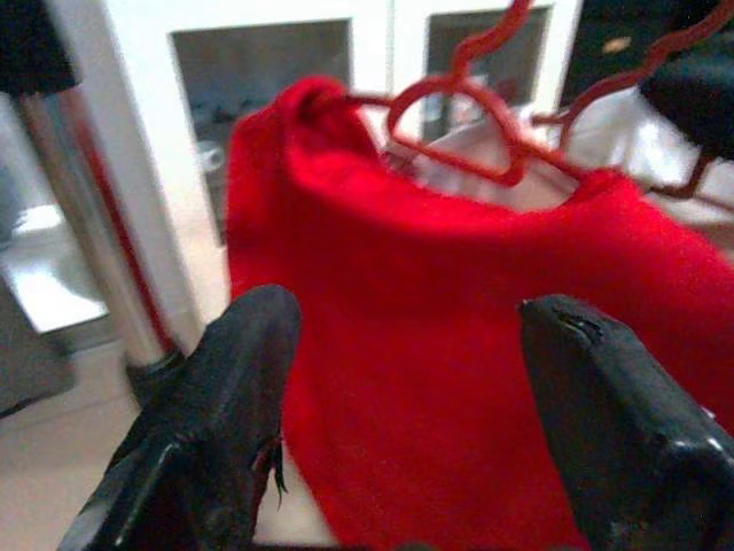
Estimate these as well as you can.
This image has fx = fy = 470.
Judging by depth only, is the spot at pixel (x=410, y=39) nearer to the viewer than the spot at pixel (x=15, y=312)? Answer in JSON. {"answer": true}
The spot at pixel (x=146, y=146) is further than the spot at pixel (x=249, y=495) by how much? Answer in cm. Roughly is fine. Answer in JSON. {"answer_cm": 52}
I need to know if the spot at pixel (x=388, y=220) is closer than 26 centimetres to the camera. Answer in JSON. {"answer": true}
